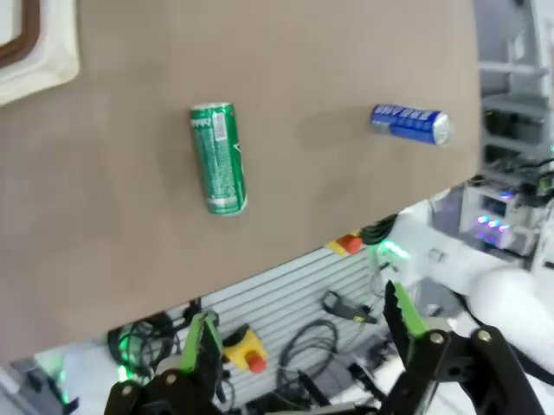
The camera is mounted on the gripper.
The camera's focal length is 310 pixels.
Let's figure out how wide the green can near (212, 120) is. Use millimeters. Best guess: 47 millimeters.
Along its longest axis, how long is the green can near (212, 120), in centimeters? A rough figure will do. around 13 centimeters
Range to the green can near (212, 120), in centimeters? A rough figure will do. 33 centimeters.
